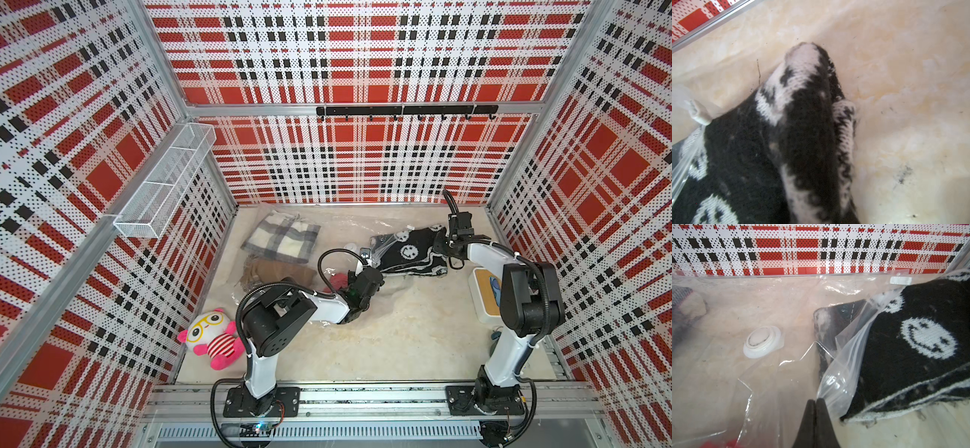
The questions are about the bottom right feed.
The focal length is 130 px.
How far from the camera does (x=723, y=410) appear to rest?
0.503 feet

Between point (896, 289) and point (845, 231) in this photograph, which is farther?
point (845, 231)

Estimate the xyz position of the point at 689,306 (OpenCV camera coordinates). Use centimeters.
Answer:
(-25.0, -5.3, 22.3)

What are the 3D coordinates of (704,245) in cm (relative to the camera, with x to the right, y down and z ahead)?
(-32.7, -23.7, 33.2)

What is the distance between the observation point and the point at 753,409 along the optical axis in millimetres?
157

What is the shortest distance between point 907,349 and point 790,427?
0.168 metres

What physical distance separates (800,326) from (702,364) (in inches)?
6.63

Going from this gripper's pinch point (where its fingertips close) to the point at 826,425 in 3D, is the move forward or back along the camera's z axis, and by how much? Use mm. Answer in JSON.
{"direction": "back", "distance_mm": 26}

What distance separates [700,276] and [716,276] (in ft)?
0.176

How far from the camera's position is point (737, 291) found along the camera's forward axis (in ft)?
1.033

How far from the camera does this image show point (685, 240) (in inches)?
12.33

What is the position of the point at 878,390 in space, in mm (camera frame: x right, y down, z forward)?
(59, 52, 133)

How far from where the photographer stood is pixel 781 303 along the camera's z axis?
29.8 cm

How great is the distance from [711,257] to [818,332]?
402 mm

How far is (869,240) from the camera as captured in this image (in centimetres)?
41.3

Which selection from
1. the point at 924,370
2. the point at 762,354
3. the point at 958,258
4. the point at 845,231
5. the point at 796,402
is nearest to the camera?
the point at 924,370

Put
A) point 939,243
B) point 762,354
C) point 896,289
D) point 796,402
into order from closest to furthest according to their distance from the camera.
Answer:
1. point 796,402
2. point 762,354
3. point 896,289
4. point 939,243

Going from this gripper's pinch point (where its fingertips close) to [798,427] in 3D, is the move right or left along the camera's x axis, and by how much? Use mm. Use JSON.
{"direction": "left", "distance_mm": 23}

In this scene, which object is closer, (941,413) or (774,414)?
(774,414)

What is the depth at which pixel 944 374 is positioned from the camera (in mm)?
143

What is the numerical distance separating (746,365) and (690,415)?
80 mm

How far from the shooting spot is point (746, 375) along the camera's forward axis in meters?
0.183

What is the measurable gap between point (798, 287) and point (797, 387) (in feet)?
0.858

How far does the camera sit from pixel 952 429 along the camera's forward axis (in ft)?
0.559

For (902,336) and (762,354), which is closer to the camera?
(902,336)

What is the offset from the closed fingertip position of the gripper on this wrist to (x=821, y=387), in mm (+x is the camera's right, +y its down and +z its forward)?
(5, -7, 17)

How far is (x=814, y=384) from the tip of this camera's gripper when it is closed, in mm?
91
